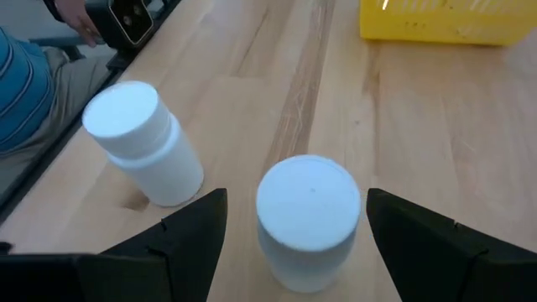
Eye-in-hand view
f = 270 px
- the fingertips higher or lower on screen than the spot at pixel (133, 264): Higher
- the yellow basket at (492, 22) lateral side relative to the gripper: Right
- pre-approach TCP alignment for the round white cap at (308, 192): Right 0.3 cm, then up 1.0 cm
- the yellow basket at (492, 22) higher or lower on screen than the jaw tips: Higher
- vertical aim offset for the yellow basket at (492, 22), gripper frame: Up 7.7 cm
